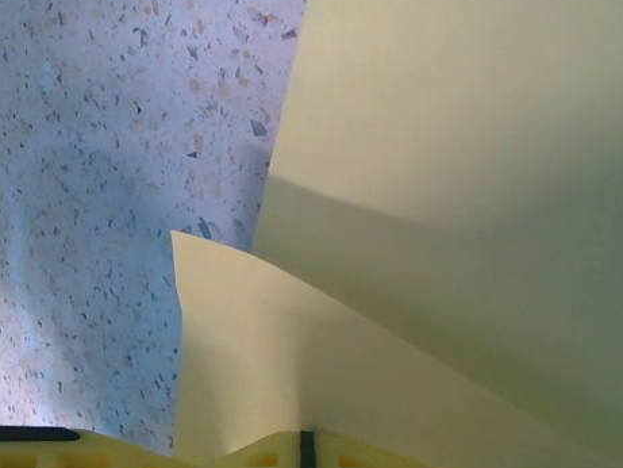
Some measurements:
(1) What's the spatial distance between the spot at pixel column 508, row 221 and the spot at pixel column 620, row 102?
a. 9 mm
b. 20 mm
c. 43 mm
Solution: b
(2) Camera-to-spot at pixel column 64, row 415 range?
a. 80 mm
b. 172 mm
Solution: b
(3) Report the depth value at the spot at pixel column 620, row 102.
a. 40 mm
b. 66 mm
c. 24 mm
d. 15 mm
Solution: b
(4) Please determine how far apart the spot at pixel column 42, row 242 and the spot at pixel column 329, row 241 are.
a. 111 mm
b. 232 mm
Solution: a
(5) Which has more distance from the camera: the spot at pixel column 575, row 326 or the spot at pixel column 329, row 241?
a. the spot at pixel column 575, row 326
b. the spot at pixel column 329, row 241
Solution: b
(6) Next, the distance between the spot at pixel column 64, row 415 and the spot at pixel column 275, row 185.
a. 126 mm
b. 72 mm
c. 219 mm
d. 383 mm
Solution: a
